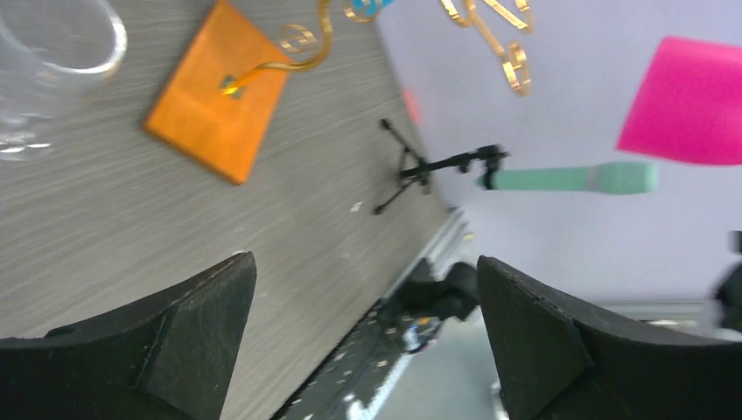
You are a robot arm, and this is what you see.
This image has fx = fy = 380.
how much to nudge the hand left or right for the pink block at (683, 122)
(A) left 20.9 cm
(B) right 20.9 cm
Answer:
B
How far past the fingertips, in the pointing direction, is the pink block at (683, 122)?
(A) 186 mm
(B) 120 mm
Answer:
B
